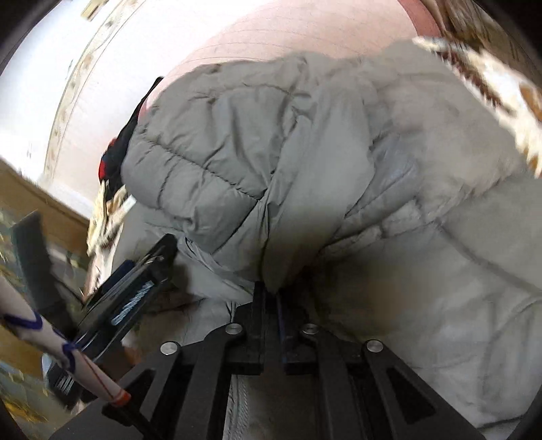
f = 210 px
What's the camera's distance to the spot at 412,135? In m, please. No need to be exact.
0.10 m
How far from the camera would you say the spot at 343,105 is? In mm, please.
90 mm
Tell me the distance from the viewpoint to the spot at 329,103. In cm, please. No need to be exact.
9 cm
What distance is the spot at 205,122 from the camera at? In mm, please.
105 mm
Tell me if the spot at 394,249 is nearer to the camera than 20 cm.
yes
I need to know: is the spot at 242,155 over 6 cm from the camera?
yes
